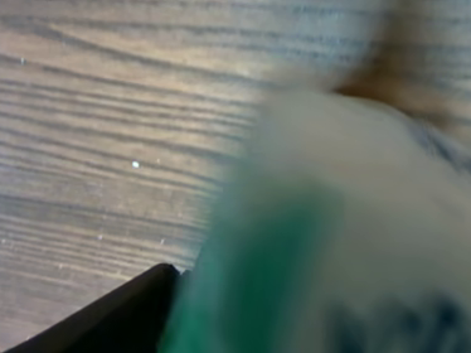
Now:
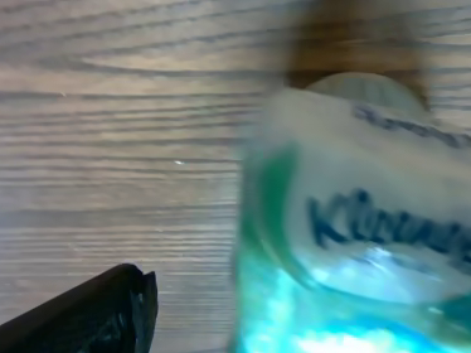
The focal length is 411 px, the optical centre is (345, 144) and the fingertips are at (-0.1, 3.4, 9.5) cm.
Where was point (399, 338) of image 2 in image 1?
out of view
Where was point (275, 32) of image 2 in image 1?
[274, 36]
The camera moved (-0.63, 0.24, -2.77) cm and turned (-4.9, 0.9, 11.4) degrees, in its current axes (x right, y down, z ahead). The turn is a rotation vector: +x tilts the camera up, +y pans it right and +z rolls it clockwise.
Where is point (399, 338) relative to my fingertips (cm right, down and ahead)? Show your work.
Same point in image 1: out of view, so can't triangulate
Depth by eye ≈ 9.8 cm
Right of the camera = (x - centre x) × depth / focal length = (399 - 345) × 9.8 / 411 = 1.3 cm
Down from the camera = (y - centre y) × depth / focal length = (338 - 144) × 9.8 / 411 = 4.6 cm
From the fingertips = (right, down, depth) - fingertips = (1.3, 4.6, 9.8) - (-0.1, 3.4, 9.5) = (1.4, 1.2, 0.3) cm
Between the fingers? maybe
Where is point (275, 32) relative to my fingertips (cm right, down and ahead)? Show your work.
Same point in image 1: (274, 36)
Lens distortion: small
Without the rotation = (274, 36) rotated by (4.9, -0.9, -11.4) degrees = (241, 15)
Parallax in x = 241 - 275 = -34 px
Pixels from centre = 241 - 345 = -104 px
Depth = (focal length × move right - pixels from centre × move ahead) / parallax = (411 × (-0.63) - (-104) × (-2.77)) / (-34) = (-258.93 - 288.08) / (-34) = -547.01 / (-34) = 16.1 cm
Right of the camera = (x - centre x) × depth / focal length = (275 - 345) × 16.1 / 411 = -2.7 cm
Down from the camera = (y - centre y) × depth / focal length = (32 - 144) × 16.1 / 411 = -4.4 cm
From the fingertips = (right, down, depth) - fingertips = (-2.7, -4.4, 16.1) - (-0.1, 3.4, 9.5) = (-2.6, -7.8, 6.6) cm
Between the fingers? no
